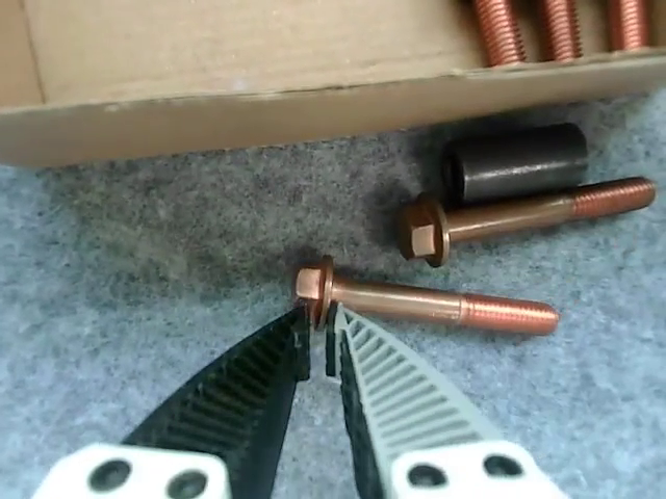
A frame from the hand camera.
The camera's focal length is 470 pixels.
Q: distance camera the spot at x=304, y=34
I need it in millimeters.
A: 126
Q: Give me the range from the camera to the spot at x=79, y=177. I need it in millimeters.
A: 124
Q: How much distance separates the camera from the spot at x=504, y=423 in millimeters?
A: 133
